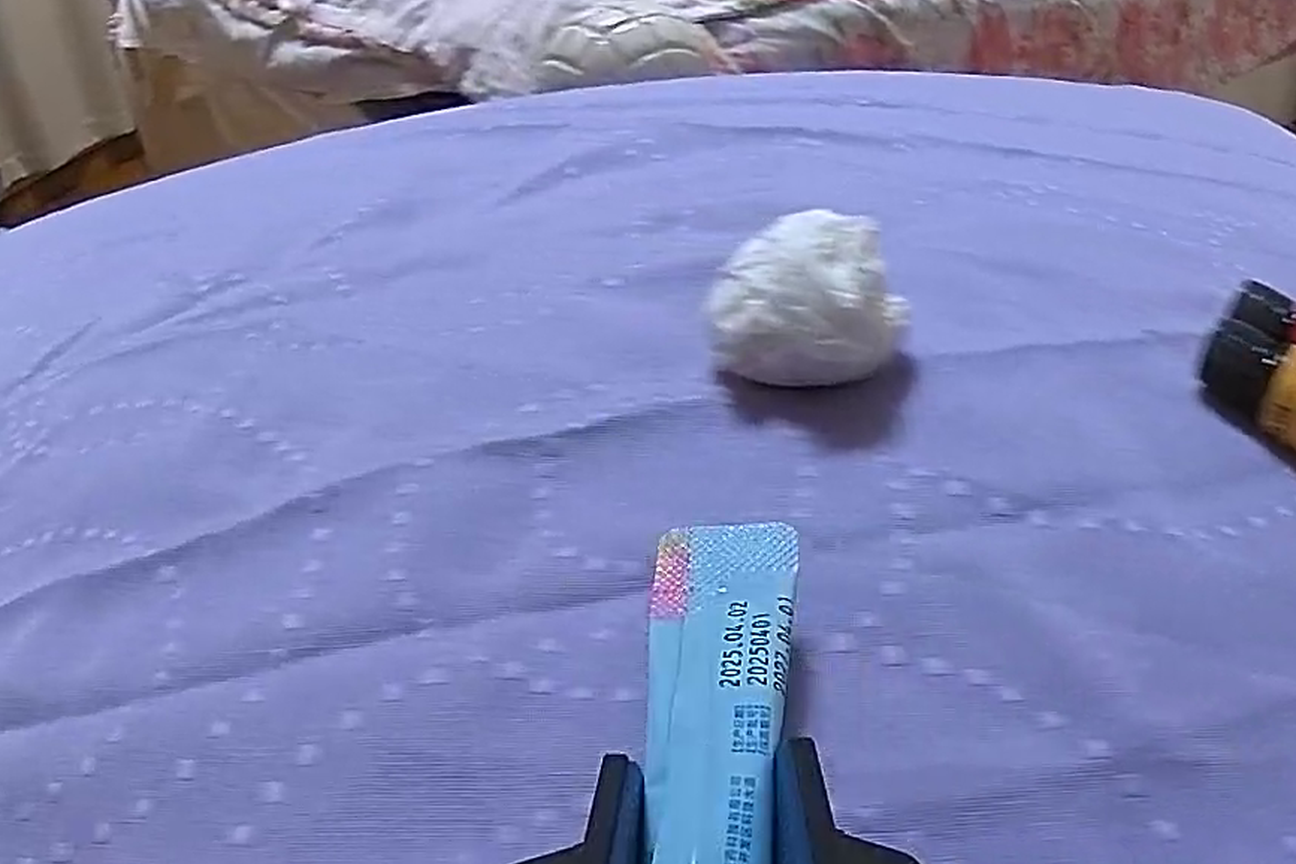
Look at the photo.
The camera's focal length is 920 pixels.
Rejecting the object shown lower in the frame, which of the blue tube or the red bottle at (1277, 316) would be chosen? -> The red bottle.
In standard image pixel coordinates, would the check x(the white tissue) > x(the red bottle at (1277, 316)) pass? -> No.
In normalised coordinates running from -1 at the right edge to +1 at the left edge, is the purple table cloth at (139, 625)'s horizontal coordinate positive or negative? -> Positive.
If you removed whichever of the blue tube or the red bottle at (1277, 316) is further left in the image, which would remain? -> The red bottle.
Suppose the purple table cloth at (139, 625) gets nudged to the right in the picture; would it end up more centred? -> Yes.
